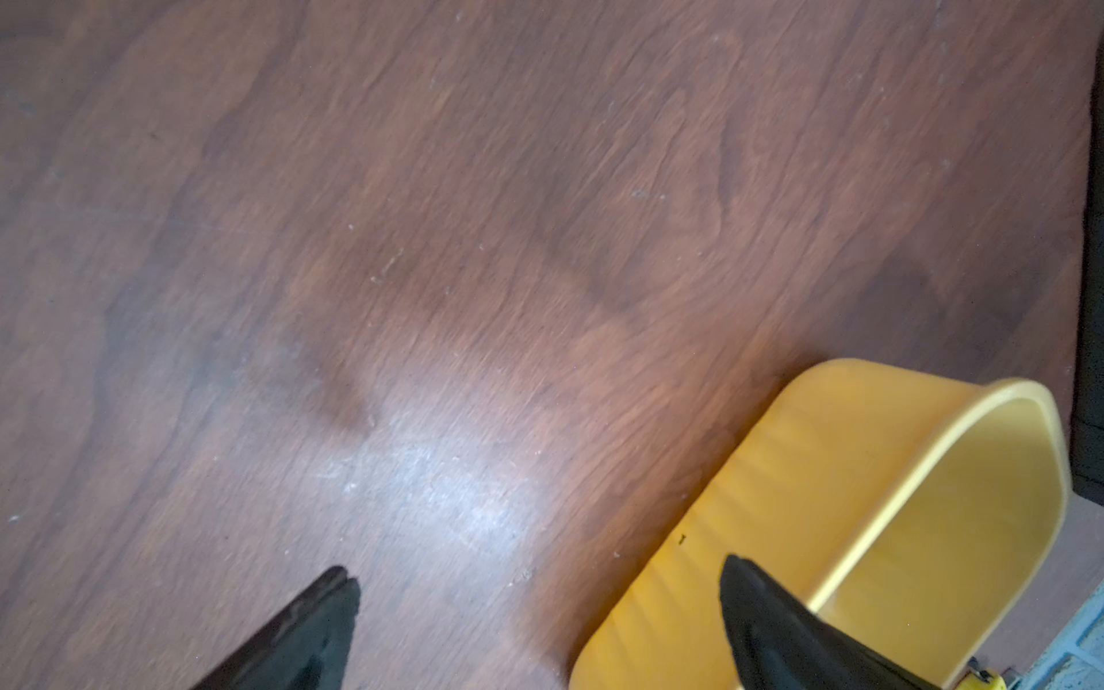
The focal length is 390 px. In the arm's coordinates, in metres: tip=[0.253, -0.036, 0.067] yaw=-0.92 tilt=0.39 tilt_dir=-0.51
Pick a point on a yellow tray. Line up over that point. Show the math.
Yellow tray: pixel (891, 490)
Where the gripper would land: (496, 451)
Error right in the image ≈ 0.125 m
Error up in the image ≈ -0.009 m
Image right, in the arm's axes = (cos(yaw), sin(yaw)) = (cos(-0.92), sin(-0.92)) = (0.606, -0.796)
Image up, in the arm's axes = (-sin(yaw), cos(yaw)) = (0.796, 0.606)
Move = error right × image right + error up × image up = 0.125 × (0.606, -0.796) + (-0.009) × (0.796, 0.606) = (0.069, -0.105) m
Target = tip + move = (0.253, -0.036) + (0.069, -0.105) = (0.322, -0.141) m
Distance to move = √(0.069² + (-0.105)²) = 0.126 m
Lined up to begin with (within 0.02 m)? 0.126 ≥ 0.02, so no
